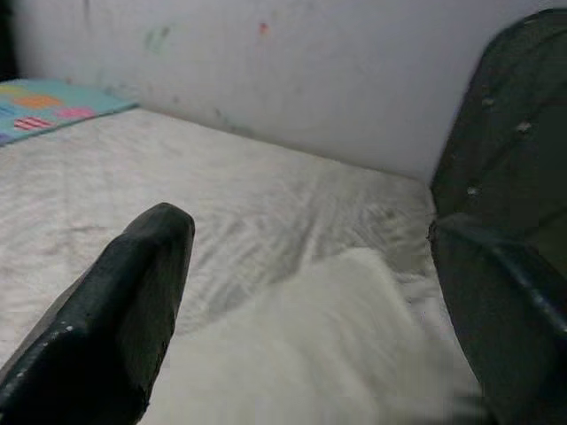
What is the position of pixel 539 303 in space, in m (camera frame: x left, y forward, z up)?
(-0.043, 0.061, -0.016)

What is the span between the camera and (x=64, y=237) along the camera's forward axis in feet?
2.306

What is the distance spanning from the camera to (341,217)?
0.928m

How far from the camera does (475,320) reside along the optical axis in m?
0.080

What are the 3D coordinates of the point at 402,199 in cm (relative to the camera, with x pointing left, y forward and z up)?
(-34.4, 106.0, 2.4)

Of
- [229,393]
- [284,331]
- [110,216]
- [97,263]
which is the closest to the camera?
[97,263]

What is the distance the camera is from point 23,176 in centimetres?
86.8

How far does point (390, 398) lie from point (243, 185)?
2.403 feet

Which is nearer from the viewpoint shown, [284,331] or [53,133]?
[284,331]

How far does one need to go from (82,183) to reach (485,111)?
97.1 cm

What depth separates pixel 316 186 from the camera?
3.477ft

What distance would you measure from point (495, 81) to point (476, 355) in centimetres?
92.8

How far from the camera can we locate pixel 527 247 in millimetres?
74

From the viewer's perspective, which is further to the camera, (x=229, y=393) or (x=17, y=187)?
(x=17, y=187)

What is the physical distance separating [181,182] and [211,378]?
0.686 meters

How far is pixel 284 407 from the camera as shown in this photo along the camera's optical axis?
1.042 feet

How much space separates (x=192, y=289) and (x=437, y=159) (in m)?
0.897

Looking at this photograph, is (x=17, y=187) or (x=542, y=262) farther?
(x=17, y=187)

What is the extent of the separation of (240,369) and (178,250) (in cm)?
30.5

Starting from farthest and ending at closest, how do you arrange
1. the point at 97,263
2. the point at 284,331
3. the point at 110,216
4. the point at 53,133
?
the point at 53,133 > the point at 110,216 > the point at 284,331 > the point at 97,263

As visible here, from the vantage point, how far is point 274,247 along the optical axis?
781 millimetres

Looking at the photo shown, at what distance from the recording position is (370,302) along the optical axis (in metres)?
0.461

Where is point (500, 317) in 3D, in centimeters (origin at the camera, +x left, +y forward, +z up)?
(-4.2, 7.1, -2.1)
